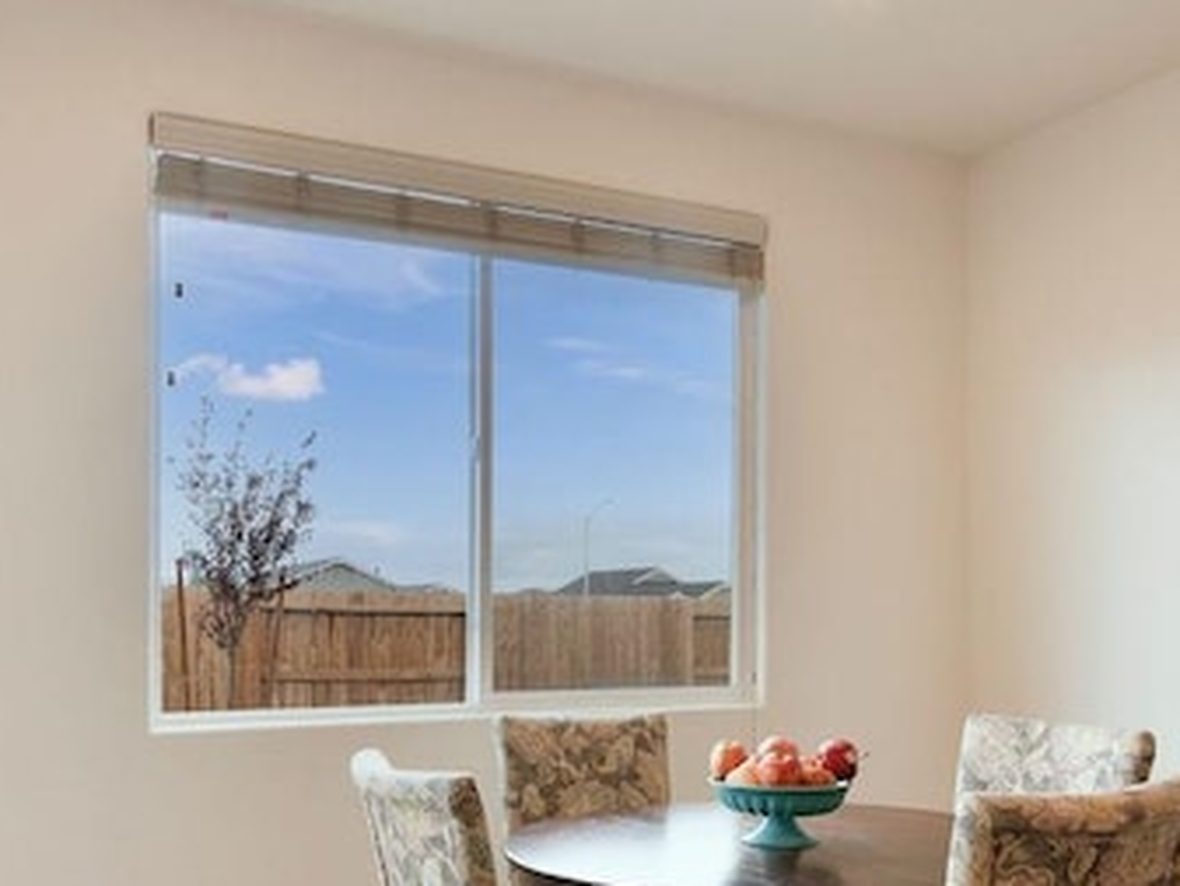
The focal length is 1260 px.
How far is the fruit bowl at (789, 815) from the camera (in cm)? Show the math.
Endpoints: (715, 792), (848, 794)
Real span ≈ 25.0 cm
Apparent span = √((848 − 715)² + (794 − 792)²) = 133 px
Distance = focal length × real span ÷ apparent span = 1260 × 25.0 ÷ 133 = 236.8 cm
